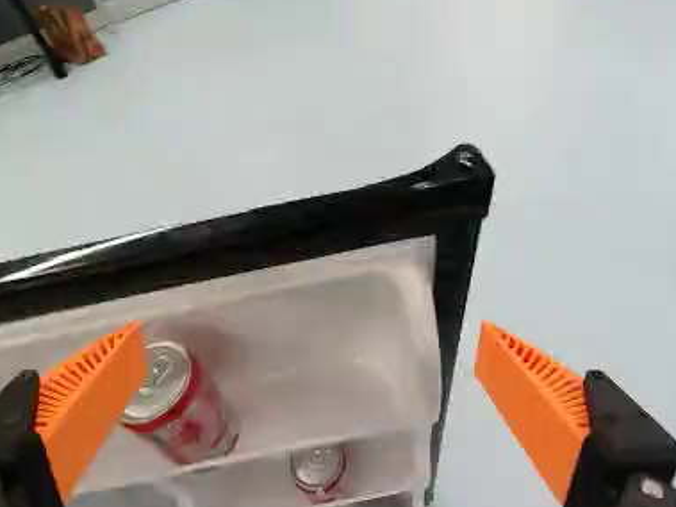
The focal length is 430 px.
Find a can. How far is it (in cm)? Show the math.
Location: (179, 411)
Endpoints: (156, 443), (206, 374)
Size in the image = √((206 − 156)² + (443 − 374)²) = 85 px
Actual size ≈ 5.1 cm
Distance from the camera = focal length × actual size ÷ size in the image = 430 × 5.1 ÷ 85 = 25.8 cm
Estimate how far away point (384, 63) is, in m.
2.065
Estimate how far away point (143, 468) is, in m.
0.322
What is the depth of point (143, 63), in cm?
255.5
